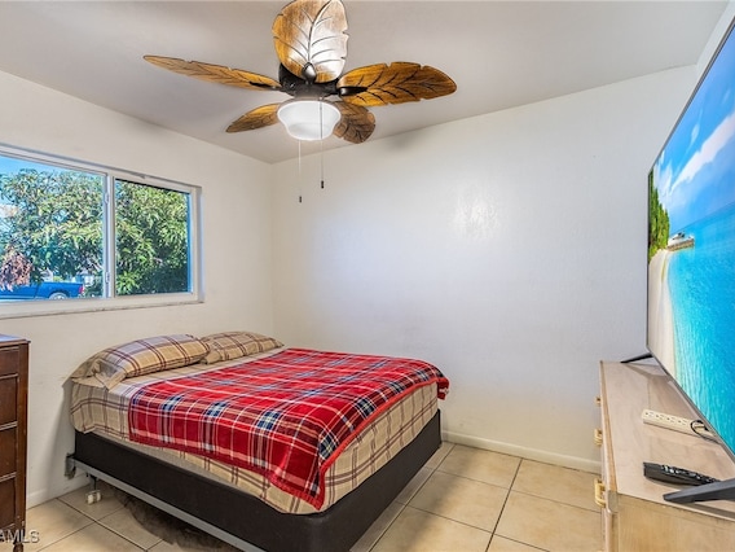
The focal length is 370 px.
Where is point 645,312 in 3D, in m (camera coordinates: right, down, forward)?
(1.74, 0.23, 2.32)

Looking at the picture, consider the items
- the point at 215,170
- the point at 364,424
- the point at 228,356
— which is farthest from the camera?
the point at 215,170

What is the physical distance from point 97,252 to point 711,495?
3.32 m

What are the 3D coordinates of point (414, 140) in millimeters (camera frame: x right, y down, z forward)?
(399, -1148, 3114)

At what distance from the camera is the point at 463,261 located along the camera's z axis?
2.90m

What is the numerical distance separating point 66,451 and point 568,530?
9.81 feet

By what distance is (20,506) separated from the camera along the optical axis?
1724 mm

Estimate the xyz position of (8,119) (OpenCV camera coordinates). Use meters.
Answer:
(-2.11, -0.92, 2.13)

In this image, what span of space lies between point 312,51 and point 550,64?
5.00 feet

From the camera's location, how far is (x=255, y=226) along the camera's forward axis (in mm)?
3757

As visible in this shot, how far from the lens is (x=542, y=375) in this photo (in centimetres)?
262

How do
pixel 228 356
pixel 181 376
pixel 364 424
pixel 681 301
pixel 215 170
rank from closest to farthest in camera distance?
pixel 681 301, pixel 364 424, pixel 181 376, pixel 228 356, pixel 215 170

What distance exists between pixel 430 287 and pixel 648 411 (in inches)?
72.9

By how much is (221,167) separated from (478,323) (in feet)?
8.78

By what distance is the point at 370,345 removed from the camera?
131 inches

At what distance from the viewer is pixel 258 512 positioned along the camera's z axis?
1498 millimetres

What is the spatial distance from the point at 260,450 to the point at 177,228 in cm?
237

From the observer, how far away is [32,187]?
90.7 inches

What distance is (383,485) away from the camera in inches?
70.2

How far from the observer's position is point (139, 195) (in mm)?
2898

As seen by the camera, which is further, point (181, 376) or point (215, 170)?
point (215, 170)

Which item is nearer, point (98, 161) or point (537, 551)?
point (537, 551)
